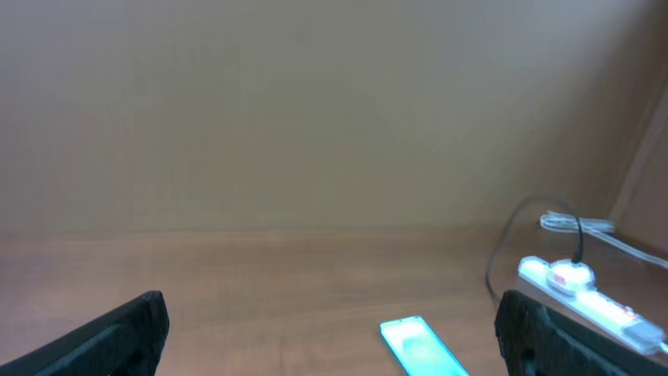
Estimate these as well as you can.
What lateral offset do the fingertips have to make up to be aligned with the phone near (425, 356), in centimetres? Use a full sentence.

I need to move sideways to line up with the phone near (425, 356), and the move is 11.1 cm right.

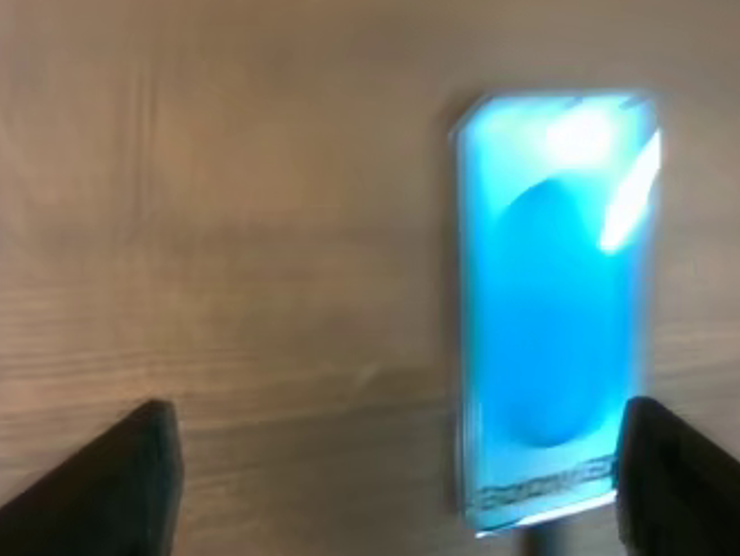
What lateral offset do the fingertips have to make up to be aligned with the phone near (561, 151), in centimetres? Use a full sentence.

I need to move sideways to line up with the phone near (561, 151), and the move is 5.5 cm right.

